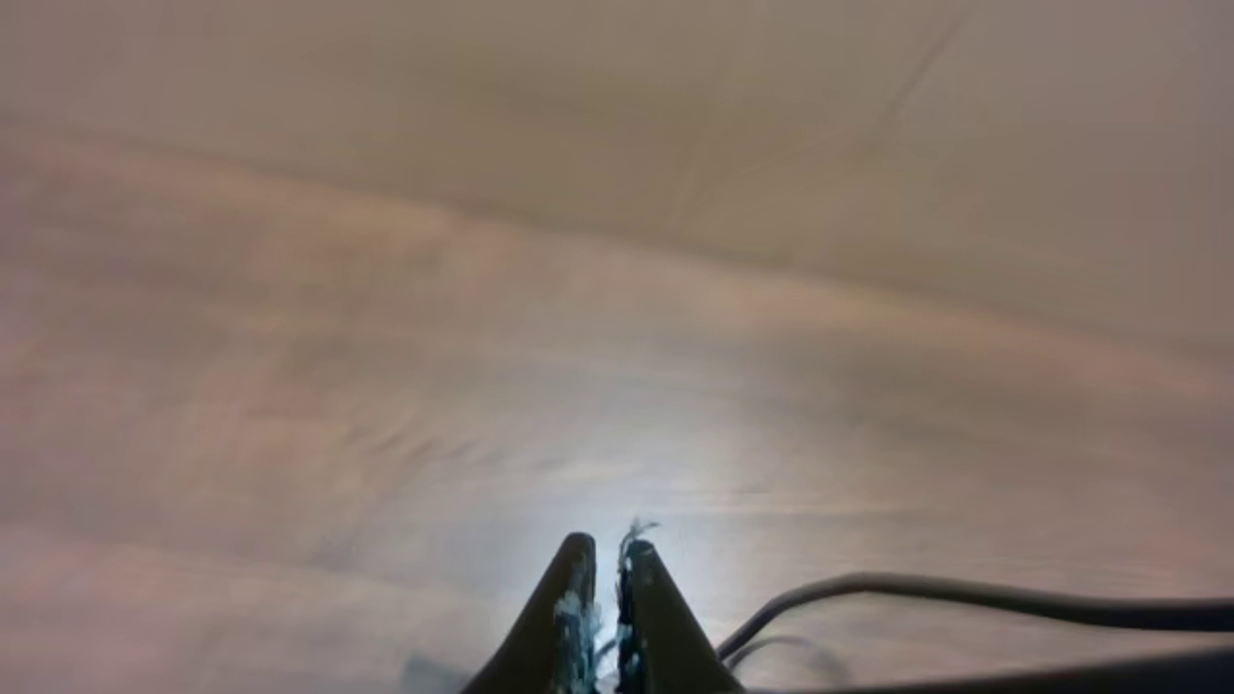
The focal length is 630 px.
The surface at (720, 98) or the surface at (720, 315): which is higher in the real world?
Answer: surface at (720, 98)
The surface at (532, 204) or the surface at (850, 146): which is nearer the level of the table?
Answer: surface at (532, 204)
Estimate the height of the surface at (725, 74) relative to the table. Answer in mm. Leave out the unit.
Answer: 229
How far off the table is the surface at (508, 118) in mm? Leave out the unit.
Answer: 138
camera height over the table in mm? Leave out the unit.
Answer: 558
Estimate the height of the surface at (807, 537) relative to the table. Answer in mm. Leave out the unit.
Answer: 0
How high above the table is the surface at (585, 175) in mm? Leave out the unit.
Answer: 86
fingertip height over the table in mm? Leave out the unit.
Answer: 459
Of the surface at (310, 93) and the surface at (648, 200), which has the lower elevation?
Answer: surface at (648, 200)
